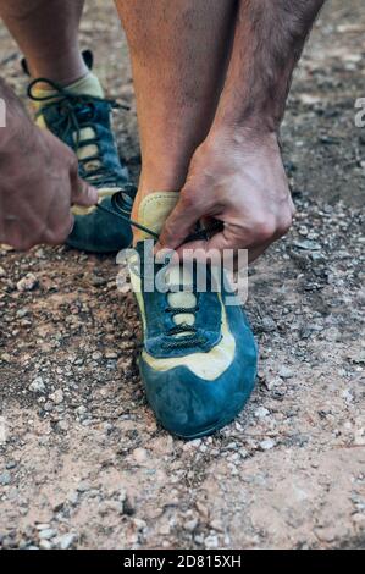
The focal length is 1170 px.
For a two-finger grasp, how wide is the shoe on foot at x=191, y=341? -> Roughly 3.6 in.
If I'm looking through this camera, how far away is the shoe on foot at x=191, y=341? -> The depth is 38.9 in.
